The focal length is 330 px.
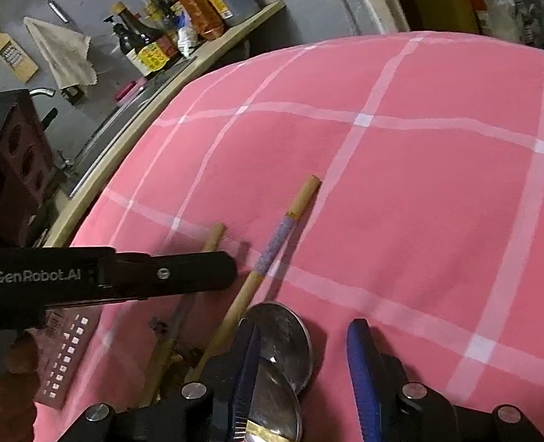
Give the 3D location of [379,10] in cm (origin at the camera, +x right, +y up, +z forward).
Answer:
(22.2, 46.7, 57.8)

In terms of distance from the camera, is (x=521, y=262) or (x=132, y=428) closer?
(x=132, y=428)

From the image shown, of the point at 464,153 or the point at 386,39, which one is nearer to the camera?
the point at 464,153

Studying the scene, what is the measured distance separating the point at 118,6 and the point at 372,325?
0.984 m

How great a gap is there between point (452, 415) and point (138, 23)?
1.013 m

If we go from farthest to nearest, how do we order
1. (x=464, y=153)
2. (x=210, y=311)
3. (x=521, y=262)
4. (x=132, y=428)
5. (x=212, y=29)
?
(x=212, y=29), (x=210, y=311), (x=464, y=153), (x=521, y=262), (x=132, y=428)

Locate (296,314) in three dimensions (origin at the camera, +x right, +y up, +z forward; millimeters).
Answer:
(11, -41, 138)

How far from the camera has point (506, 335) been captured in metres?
0.084

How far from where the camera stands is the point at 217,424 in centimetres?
6.7

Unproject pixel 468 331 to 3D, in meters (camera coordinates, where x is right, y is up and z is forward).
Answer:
(0.068, -0.038, 0.093)

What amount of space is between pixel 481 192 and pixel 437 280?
0.149ft

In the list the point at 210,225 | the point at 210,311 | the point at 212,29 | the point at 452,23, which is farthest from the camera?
the point at 452,23

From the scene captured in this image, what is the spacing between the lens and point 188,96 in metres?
0.378

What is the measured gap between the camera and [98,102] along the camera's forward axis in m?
0.922

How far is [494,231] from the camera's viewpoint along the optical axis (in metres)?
0.107

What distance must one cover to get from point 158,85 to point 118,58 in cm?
30.4

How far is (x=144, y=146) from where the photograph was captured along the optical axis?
367 millimetres

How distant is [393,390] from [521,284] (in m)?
0.064

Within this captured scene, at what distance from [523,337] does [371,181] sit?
0.336 ft

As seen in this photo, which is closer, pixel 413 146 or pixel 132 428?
pixel 132 428

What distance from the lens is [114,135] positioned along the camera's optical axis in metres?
0.894

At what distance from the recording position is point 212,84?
1.171ft

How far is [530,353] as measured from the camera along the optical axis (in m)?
0.075
